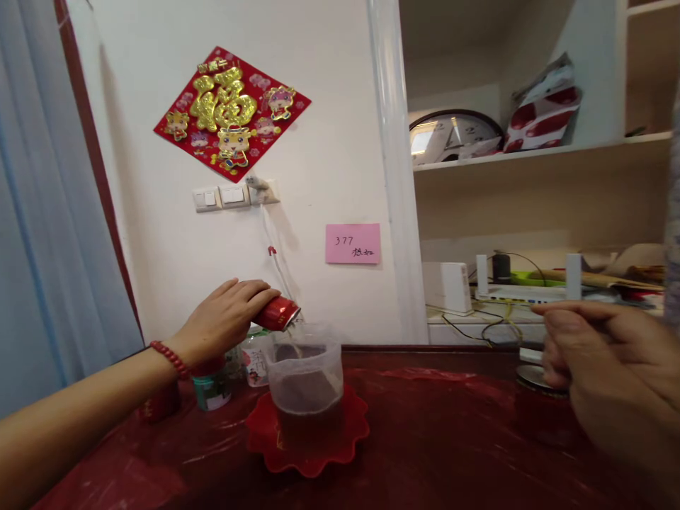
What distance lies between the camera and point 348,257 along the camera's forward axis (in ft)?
1.969

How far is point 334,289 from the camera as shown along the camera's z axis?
0.621 meters

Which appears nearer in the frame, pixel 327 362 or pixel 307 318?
pixel 327 362

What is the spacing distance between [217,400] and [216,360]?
10.9cm

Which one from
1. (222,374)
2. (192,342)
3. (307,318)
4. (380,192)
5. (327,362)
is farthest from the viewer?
(307,318)

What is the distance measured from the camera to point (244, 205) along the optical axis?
23.38 inches

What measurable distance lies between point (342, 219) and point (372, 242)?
0.365 feet

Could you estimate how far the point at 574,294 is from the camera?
2.189 feet

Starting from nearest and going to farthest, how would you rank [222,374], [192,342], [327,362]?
[192,342] → [327,362] → [222,374]

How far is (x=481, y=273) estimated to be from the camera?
729 mm

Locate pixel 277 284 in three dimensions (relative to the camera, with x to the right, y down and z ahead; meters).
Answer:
(-0.178, 0.108, 0.608)

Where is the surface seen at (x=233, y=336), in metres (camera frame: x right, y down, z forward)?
(-0.134, 0.135, 0.265)

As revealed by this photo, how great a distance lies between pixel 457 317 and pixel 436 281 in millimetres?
129

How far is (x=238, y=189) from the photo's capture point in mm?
579

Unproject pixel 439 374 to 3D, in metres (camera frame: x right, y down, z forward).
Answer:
(0.206, 0.334, 0.511)

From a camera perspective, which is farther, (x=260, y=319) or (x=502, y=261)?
(x=502, y=261)

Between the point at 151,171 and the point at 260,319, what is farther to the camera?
the point at 151,171

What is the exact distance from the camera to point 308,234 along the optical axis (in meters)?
0.602

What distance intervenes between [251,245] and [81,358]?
24.14 inches

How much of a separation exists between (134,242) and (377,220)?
763mm

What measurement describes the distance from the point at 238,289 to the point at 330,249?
1.099 feet

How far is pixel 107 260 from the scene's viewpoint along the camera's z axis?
563 mm

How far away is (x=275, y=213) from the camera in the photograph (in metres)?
0.596
